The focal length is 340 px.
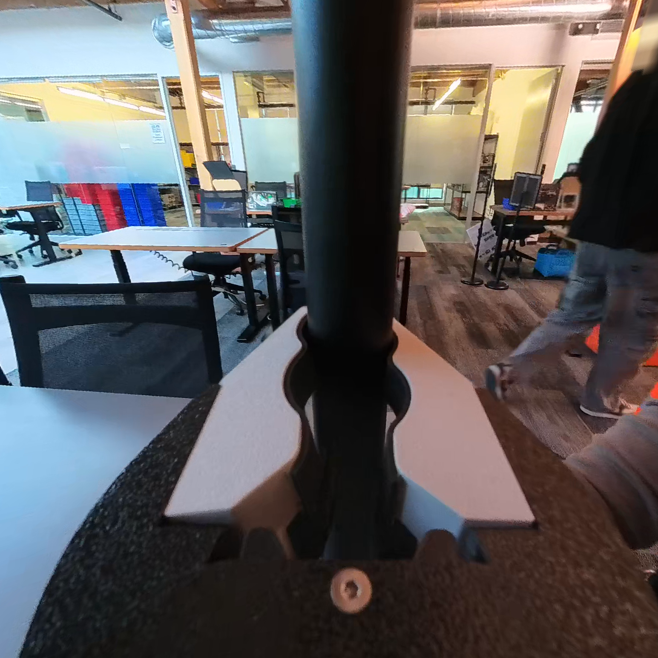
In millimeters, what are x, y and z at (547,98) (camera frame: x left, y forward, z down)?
(-3115, 4951, -3244)

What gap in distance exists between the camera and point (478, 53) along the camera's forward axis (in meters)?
4.611

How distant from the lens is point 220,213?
335.6 cm

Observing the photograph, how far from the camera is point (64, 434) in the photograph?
1.959ft

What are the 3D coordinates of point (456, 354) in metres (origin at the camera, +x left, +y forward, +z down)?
(-0.922, 2.412, 0.198)

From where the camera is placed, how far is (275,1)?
199.20 inches

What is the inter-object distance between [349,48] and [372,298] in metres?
0.058

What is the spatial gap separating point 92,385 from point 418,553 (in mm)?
902

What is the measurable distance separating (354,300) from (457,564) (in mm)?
69

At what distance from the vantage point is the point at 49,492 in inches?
19.11

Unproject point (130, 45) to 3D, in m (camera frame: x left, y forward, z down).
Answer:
(2.836, 5.414, -4.035)

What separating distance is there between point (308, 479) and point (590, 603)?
5.1 cm

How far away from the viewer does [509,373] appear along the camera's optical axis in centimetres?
186.1

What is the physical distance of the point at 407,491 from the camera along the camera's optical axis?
67 millimetres

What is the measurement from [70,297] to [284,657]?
88.7 centimetres

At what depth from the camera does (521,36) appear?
4.494m

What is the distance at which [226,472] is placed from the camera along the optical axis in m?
0.070
